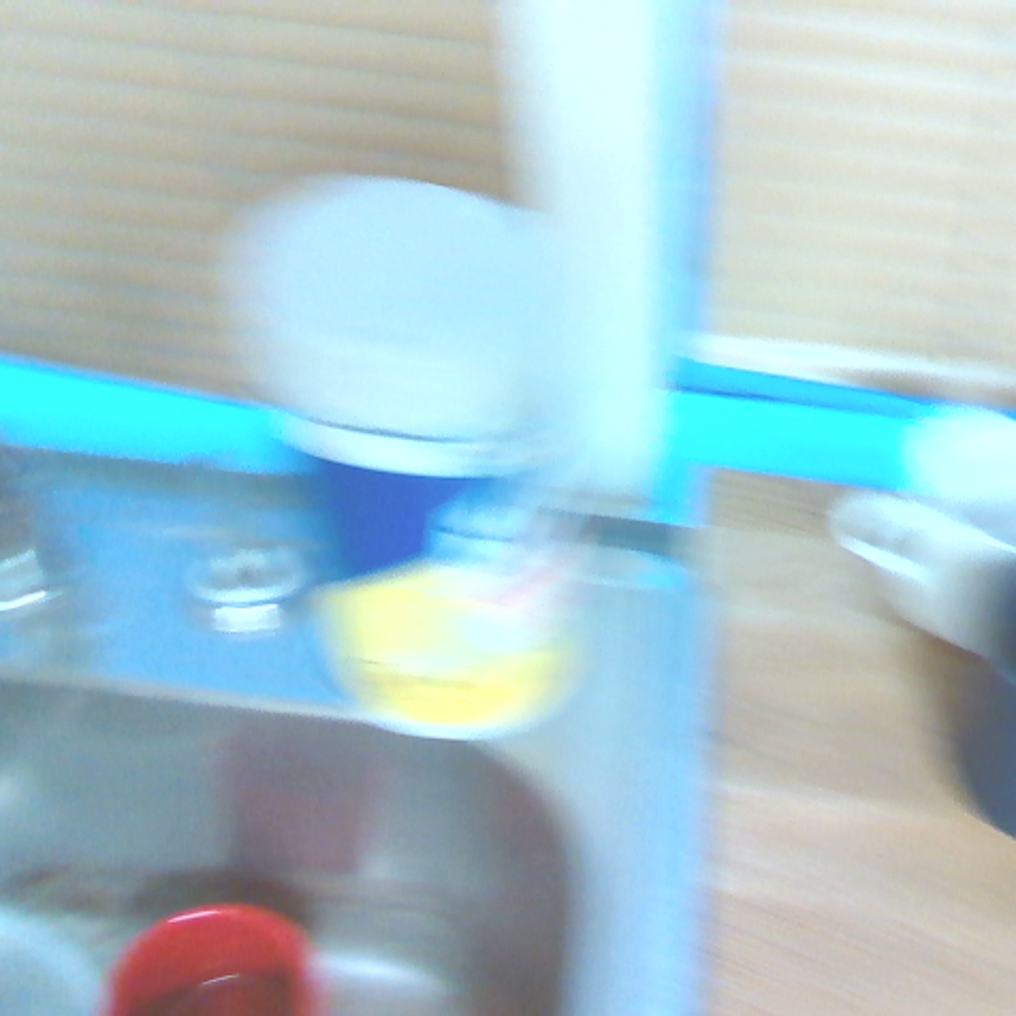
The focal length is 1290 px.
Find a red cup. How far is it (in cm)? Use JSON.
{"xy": [225, 961], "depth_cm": 61.8}
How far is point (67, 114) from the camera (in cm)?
65.0
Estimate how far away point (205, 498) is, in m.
0.608
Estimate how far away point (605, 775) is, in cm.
53.6
